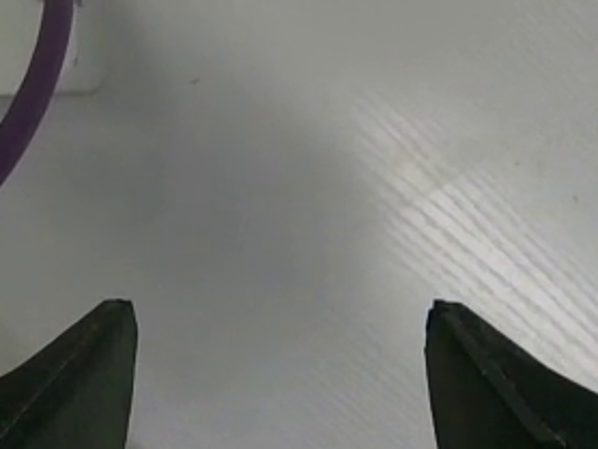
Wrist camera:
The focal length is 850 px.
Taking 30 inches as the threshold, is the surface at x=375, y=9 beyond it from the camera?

no

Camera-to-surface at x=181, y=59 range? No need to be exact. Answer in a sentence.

From where the picture was taken, the surface at x=181, y=59 is about 15 inches away.

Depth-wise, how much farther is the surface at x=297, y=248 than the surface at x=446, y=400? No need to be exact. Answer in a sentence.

The depth gap between the surface at x=446, y=400 and the farther surface at x=297, y=248 is 10 inches.

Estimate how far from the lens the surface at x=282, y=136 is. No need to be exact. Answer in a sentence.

The range from the camera to the surface at x=282, y=136 is 15 inches.

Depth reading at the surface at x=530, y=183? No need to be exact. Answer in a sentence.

Measured from the camera, the surface at x=530, y=183 is 15 inches away.

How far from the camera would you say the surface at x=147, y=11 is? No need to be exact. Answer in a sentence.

The surface at x=147, y=11 sits 15 inches from the camera.

